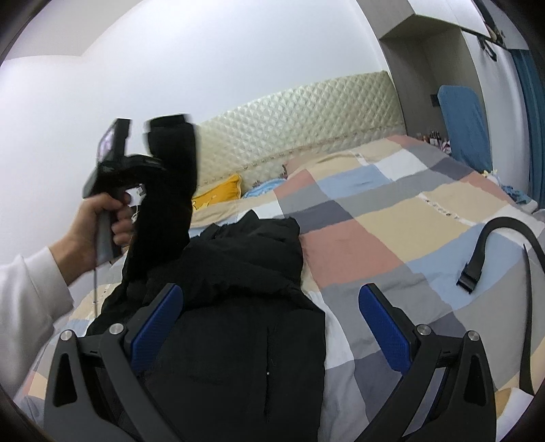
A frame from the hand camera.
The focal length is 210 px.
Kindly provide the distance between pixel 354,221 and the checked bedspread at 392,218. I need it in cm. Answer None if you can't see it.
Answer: Roughly 10.7 centimeters.
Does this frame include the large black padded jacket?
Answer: Yep.
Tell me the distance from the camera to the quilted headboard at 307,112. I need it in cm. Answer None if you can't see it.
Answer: Roughly 102.5 centimeters.
